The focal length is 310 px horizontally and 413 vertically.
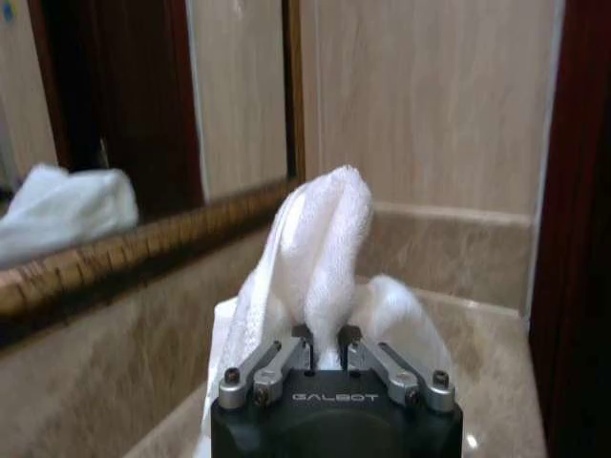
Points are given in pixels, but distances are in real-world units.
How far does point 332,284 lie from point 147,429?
0.832ft

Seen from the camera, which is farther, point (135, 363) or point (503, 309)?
point (503, 309)

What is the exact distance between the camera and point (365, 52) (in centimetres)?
57.7

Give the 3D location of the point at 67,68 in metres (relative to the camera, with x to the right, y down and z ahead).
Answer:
(-0.845, -0.437, 1.097)

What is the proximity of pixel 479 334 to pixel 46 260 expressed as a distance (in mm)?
525

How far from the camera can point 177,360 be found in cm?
35.6

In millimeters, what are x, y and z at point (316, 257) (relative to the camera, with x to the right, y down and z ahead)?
(6, 13, 227)

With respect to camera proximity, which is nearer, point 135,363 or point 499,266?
point 135,363

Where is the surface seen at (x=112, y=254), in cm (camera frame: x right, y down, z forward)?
(-17.3, 1.4, 27.6)

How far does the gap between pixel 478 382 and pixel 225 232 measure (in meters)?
0.352

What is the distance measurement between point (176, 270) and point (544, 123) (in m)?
0.535

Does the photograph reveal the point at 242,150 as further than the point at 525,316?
Yes

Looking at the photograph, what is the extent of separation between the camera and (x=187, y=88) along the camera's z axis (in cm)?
78.6

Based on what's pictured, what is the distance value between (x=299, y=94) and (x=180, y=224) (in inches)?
11.10

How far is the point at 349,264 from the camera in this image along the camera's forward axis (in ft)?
0.720

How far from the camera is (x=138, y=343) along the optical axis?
31.5 cm

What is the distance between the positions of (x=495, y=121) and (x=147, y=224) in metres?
0.510

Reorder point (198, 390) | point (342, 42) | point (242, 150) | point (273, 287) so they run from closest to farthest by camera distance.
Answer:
point (273, 287), point (198, 390), point (342, 42), point (242, 150)

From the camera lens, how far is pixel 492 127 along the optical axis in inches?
19.54

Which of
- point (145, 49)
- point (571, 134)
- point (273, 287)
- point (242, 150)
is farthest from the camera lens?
point (145, 49)

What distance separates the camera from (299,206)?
0.235m

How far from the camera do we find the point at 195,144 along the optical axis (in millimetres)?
808

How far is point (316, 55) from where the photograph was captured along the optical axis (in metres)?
0.618
